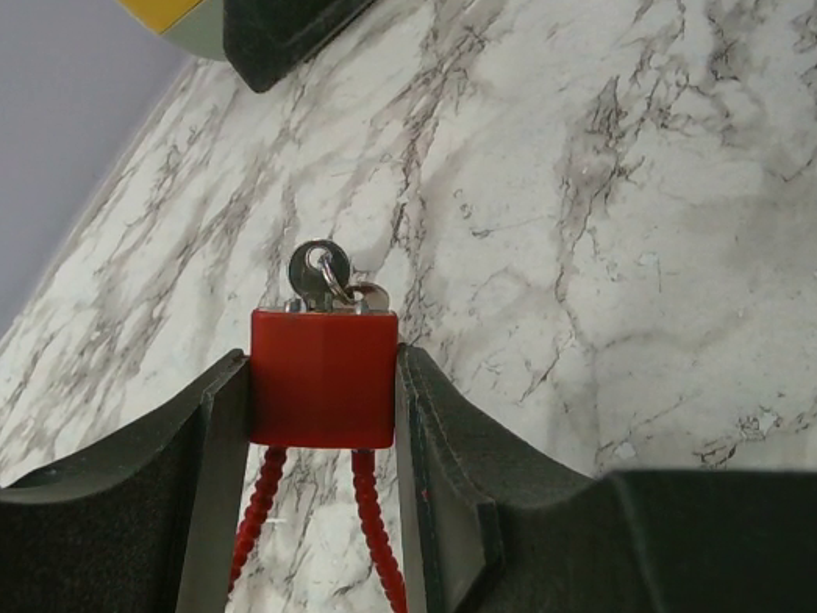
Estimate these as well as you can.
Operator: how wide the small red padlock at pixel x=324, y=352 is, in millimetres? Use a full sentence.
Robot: To fit around the small red padlock at pixel x=324, y=352, the fingers should spread 32 mm.
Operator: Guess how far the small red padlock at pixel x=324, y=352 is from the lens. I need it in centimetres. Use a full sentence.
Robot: The small red padlock at pixel x=324, y=352 appears at a camera distance of 13.4 cm.
